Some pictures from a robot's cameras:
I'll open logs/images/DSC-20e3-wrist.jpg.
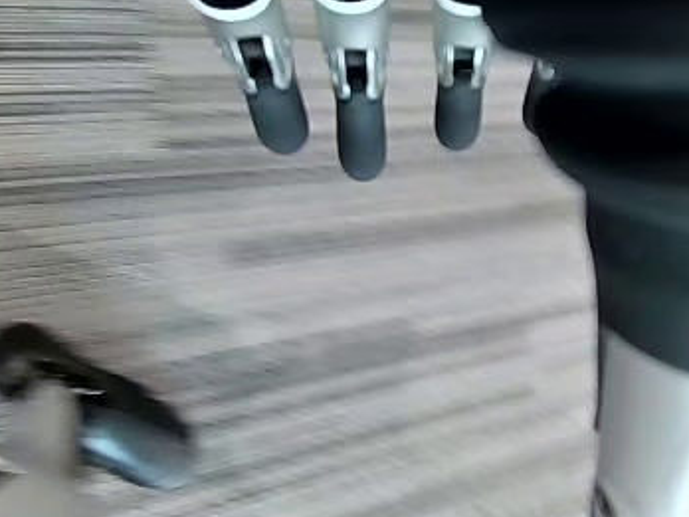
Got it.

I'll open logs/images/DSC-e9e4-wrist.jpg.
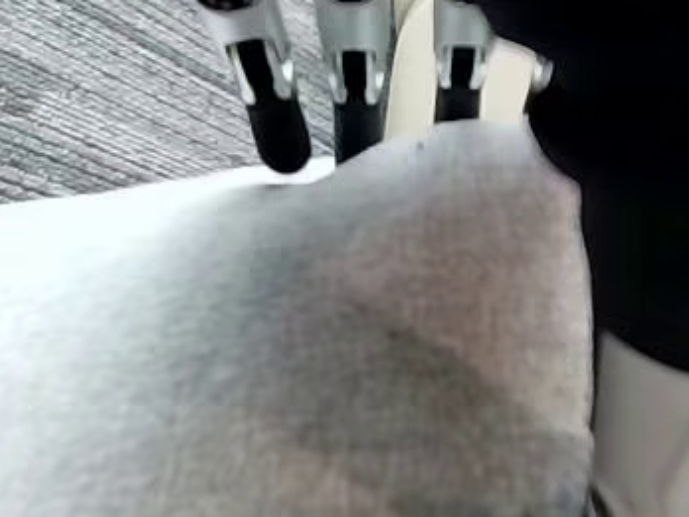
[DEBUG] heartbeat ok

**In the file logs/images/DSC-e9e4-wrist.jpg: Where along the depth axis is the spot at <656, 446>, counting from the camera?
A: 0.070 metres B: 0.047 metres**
A

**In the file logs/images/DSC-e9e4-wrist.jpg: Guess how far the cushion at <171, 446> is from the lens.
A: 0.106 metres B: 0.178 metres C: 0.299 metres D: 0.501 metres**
A

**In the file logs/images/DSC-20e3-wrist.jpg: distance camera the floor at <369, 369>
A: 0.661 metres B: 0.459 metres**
A

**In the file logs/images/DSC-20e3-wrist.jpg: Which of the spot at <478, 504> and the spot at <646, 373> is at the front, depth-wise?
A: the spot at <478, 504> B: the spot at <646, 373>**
B

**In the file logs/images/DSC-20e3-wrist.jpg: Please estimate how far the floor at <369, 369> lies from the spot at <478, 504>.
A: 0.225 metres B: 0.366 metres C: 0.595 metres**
A

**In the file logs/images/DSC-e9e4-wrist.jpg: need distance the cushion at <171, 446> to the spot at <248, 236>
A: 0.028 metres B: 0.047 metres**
B

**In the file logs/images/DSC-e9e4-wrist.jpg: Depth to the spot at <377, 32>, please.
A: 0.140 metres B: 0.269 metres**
A

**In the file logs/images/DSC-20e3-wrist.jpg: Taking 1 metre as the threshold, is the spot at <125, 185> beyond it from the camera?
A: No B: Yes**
A

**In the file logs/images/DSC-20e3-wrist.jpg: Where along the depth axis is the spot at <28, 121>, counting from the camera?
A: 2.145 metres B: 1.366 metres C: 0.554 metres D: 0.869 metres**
C

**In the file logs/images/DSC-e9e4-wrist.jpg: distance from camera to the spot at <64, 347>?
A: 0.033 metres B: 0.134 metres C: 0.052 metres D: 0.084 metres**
B

